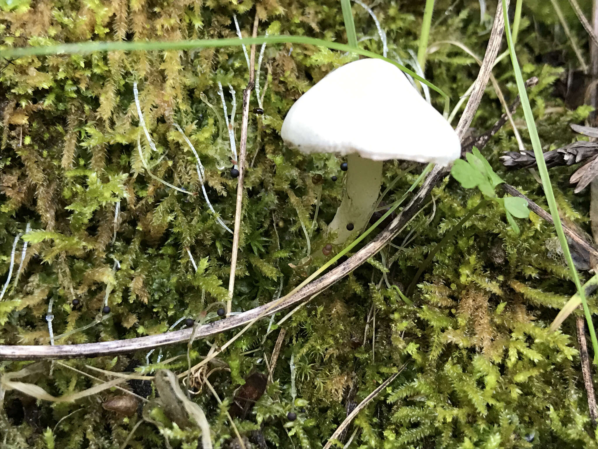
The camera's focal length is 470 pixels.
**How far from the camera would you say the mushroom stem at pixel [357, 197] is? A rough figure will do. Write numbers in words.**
Sixty-six millimetres

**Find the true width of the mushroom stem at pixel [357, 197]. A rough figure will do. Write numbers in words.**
Four millimetres

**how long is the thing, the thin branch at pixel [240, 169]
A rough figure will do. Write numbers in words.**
Forty-four millimetres

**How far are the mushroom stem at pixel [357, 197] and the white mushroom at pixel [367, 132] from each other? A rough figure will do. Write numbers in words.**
Eighteen millimetres

